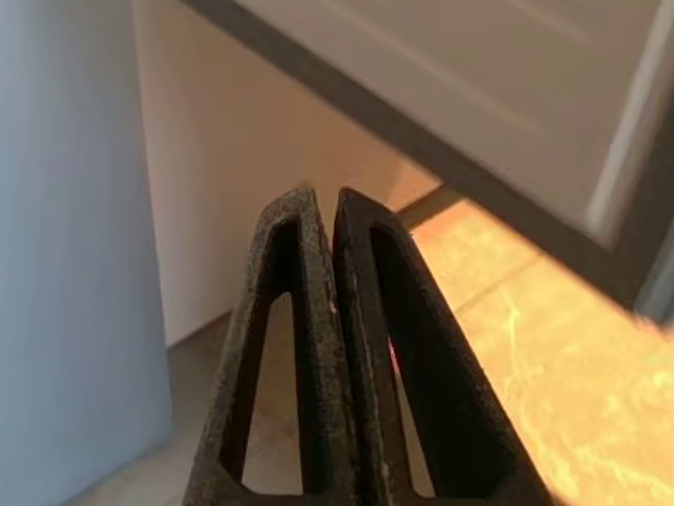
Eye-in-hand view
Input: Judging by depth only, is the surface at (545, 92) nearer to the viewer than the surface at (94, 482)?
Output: yes
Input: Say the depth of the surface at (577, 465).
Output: 4.3 feet
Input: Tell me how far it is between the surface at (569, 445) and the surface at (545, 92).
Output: 3.3 feet
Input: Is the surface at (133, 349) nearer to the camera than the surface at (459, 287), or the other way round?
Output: the surface at (133, 349)
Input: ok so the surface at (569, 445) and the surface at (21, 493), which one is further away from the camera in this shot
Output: the surface at (569, 445)
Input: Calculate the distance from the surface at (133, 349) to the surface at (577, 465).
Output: 2.1 feet
